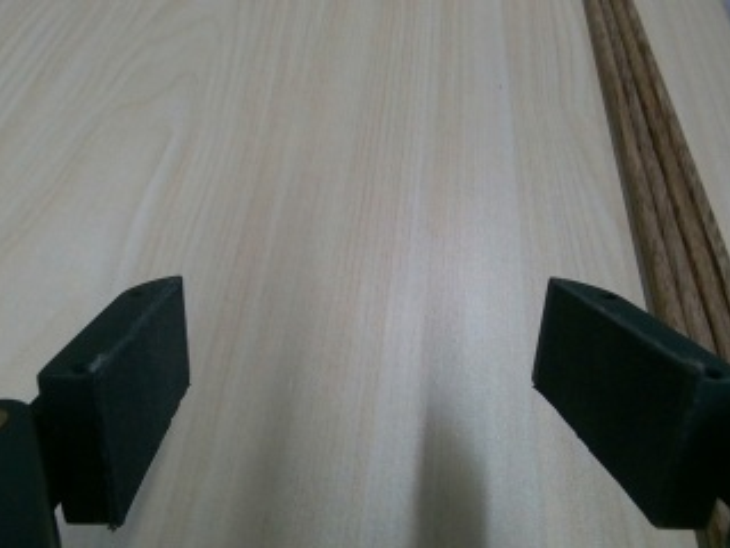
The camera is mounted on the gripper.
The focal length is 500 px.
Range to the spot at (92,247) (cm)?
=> 14 centimeters from the camera.
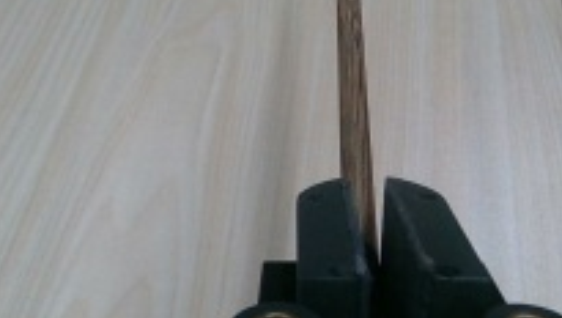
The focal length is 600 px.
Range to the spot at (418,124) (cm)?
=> 24 centimeters from the camera.
